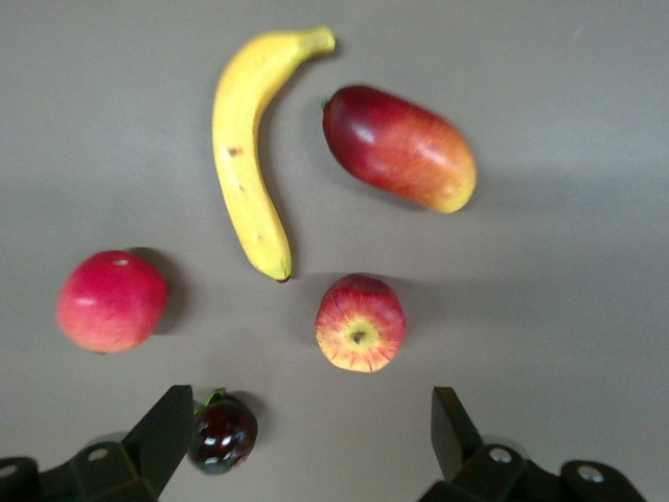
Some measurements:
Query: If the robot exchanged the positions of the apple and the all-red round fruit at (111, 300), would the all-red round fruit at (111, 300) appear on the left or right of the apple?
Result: right
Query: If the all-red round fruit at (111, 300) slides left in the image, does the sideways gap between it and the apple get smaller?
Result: no
